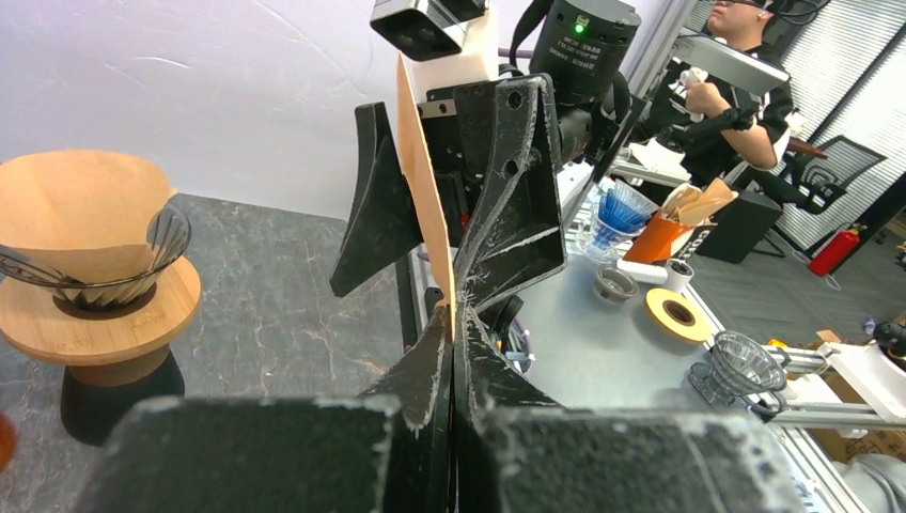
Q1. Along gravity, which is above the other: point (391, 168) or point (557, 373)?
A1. point (391, 168)

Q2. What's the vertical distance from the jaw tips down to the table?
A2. 33.6 cm

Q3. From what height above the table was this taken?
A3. 43.7 cm

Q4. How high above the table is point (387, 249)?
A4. 25.2 cm

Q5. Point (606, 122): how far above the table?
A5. 34.6 cm

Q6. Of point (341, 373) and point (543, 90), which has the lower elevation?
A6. point (341, 373)

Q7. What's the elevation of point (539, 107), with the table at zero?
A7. 37.6 cm

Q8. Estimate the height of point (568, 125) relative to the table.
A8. 34.5 cm

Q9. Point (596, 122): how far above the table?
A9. 34.5 cm

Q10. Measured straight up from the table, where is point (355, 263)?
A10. 25.1 cm

